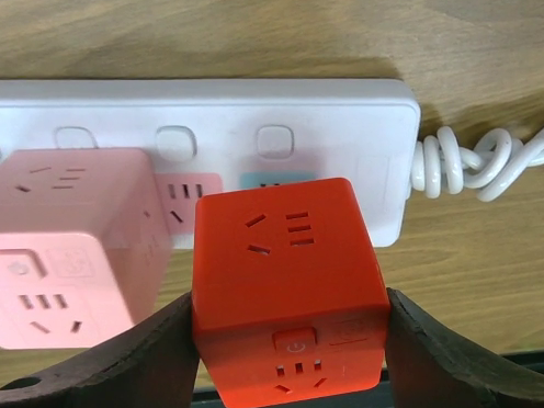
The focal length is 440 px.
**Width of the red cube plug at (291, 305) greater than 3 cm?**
Yes

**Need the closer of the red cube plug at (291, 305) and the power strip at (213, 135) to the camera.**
red cube plug

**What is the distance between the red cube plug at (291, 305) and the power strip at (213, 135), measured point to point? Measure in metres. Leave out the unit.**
0.093

